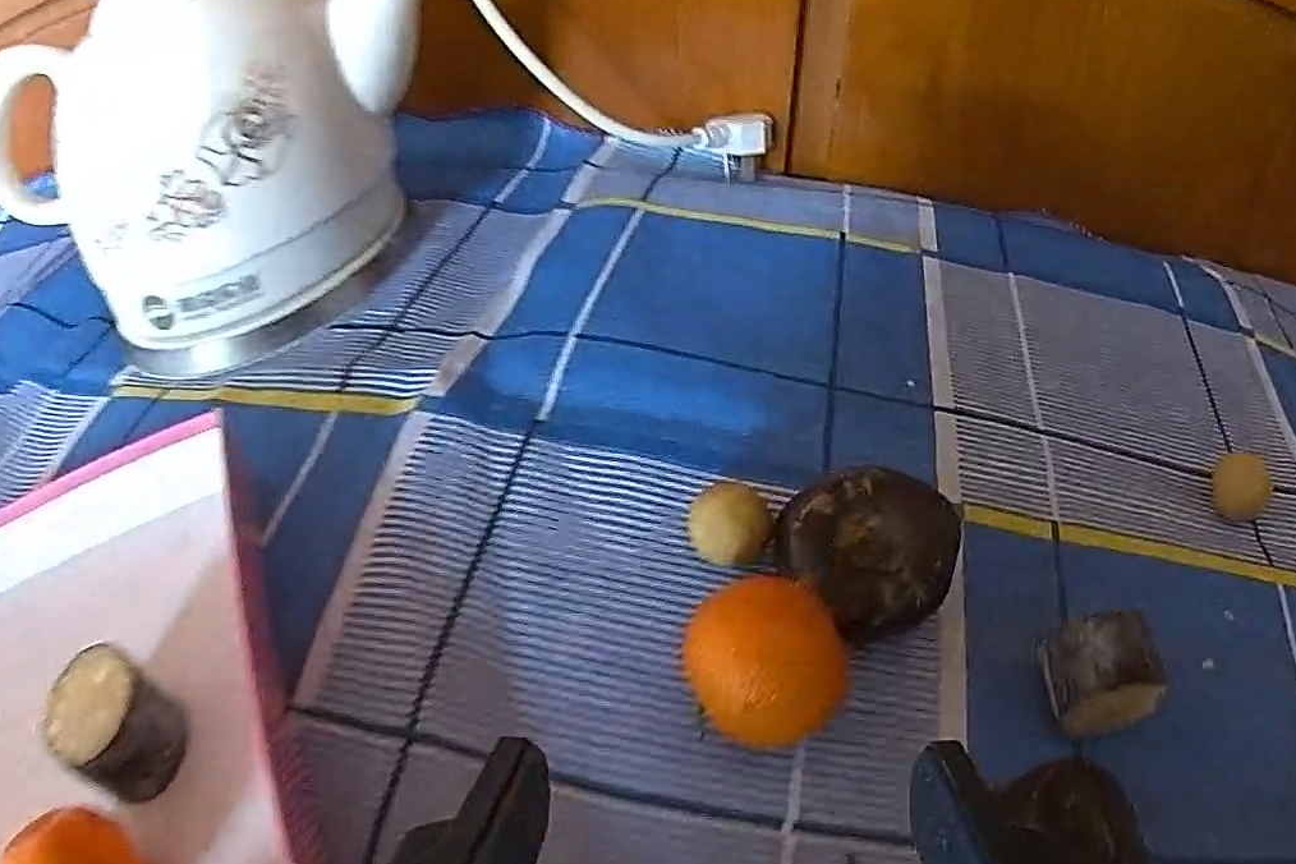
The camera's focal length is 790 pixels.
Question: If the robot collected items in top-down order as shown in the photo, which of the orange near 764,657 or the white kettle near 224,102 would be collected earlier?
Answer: the white kettle

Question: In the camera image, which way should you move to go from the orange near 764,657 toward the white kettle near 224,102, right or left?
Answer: left

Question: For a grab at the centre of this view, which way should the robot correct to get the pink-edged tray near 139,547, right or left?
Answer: left

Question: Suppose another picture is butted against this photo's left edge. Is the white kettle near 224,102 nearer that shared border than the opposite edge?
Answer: yes

